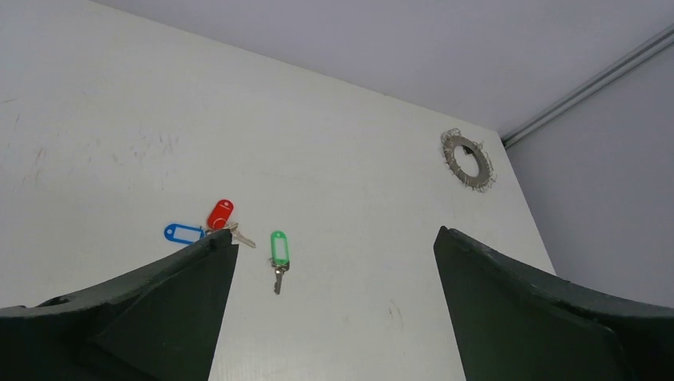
For this image, determine the depth of the point at (89, 170). (in m) Round it. Digits only.
0.41
camera to the point at (120, 246) distance pls
(in m) Round it. Digits only.
0.38
From the camera, how far is the point at (131, 262), in m? Round it. Digits only.
0.38
Which is nearest the camera out of the point at (499, 117) and the point at (233, 194)?
point at (233, 194)
Does the point at (528, 318) fall at a range of less than 0.15m from the camera? (Y/N)
Y.
